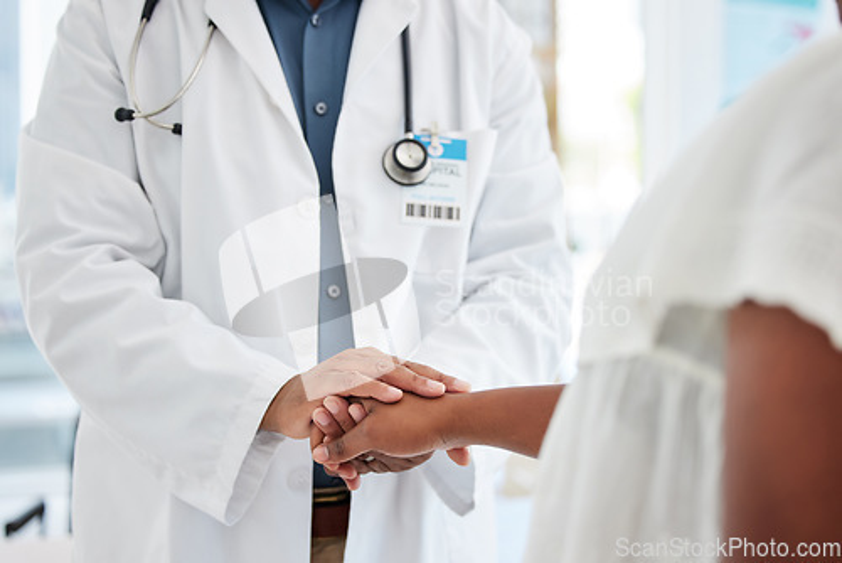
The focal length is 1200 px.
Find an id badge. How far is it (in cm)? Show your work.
Location: (440, 186)
Endpoints: (428, 225), (455, 139)
Span in the image = √((455 − 428)² + (225 − 139)²) = 90 px
True span ≈ 9.0 cm
Distance from the camera = focal length × true span ÷ span in the image = 1200 × 9.0 ÷ 90 = 120.0 cm
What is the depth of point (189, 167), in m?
1.143
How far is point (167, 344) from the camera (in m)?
1.080
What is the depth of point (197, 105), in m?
1.160
